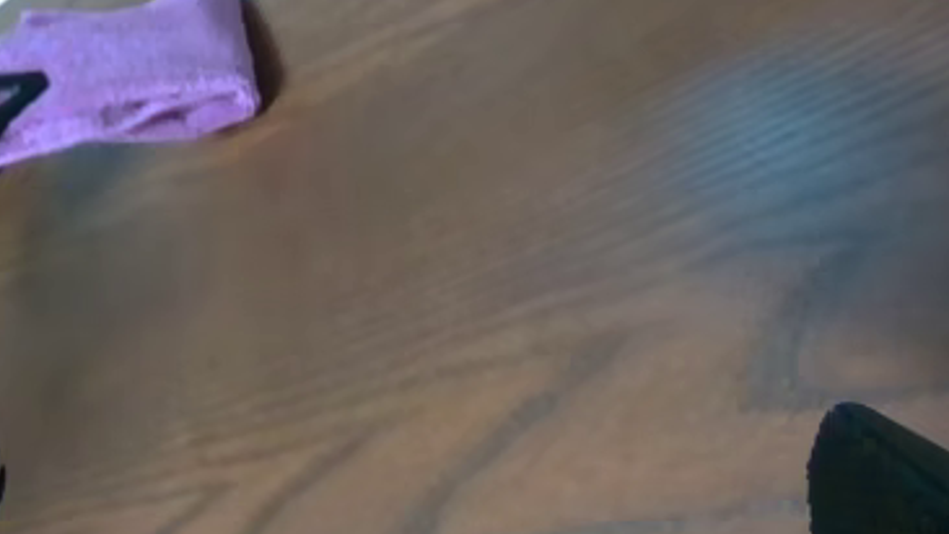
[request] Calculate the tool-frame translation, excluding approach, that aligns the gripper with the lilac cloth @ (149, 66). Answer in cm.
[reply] Left: 14.2 cm; down: 8.0 cm.
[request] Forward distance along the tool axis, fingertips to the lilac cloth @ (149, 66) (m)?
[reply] 0.378 m.
